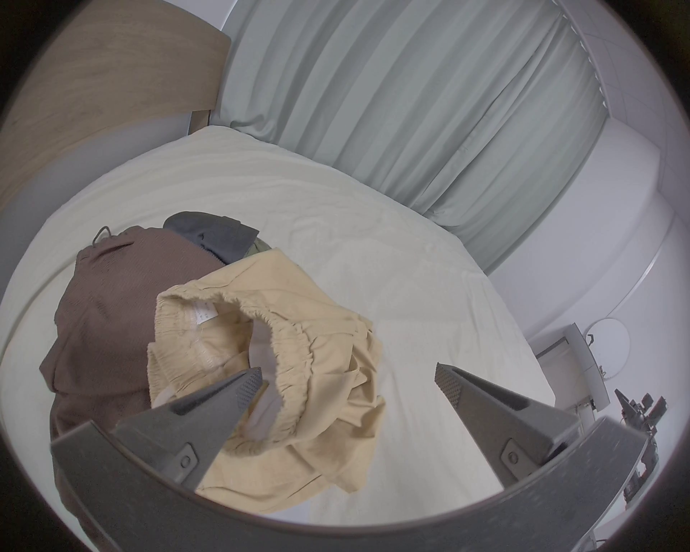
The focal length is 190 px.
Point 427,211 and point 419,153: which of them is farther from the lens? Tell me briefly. For point 427,211 versus point 419,153, the deeper object is point 427,211.
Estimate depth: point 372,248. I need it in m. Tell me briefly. The depth at point 372,248 is 0.522 m.
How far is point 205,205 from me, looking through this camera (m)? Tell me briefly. Point 205,205 lies at roughly 0.312 m from the camera.
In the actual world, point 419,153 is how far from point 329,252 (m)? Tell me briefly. As the crow flies, point 419,153 to point 329,252 is 1.052 m.
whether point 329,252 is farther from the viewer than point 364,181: no
